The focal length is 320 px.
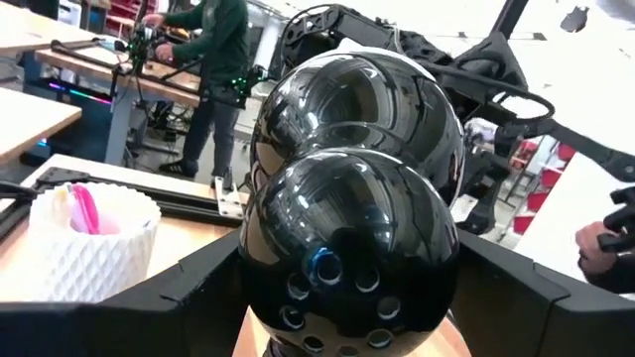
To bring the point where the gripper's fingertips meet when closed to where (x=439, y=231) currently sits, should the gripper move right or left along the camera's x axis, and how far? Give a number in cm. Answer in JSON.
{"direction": "right", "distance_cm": 1.8}

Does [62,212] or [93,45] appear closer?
[62,212]

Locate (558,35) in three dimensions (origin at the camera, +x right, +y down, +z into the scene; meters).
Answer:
(2.572, -1.574, 3.424)

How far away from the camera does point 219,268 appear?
74 millimetres

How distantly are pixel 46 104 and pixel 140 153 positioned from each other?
184.8 cm

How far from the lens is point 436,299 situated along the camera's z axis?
0.07m

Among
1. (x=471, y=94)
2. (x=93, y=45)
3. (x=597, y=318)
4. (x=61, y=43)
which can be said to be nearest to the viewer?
(x=597, y=318)

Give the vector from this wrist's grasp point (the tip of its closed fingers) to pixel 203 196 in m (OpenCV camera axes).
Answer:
(-0.263, 0.015, 0.593)

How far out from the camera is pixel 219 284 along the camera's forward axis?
0.07 metres

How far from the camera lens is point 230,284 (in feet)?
0.26

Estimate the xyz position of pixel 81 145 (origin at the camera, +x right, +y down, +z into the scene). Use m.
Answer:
(-1.439, -0.217, 1.926)

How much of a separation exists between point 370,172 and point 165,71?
2.28 meters

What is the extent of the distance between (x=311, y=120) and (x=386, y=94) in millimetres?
24

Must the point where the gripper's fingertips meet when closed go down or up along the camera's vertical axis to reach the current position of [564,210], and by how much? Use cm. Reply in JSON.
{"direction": "down", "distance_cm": 26.2}

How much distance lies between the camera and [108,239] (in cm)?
31.9

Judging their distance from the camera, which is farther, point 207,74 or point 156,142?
point 156,142

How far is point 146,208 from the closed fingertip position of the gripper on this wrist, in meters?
0.36

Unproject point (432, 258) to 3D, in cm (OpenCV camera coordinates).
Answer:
(2.5, 1.7, 7.2)

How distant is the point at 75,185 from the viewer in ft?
1.18

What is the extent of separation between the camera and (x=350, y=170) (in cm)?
7.4

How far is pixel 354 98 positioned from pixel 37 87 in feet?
8.22

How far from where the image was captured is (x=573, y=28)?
3.32 meters

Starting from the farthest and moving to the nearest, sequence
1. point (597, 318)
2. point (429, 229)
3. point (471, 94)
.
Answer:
1. point (471, 94)
2. point (429, 229)
3. point (597, 318)

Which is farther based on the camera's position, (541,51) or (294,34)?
(541,51)

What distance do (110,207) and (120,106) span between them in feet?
5.83

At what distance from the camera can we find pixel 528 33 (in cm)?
353.1

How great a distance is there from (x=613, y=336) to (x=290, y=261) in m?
0.06
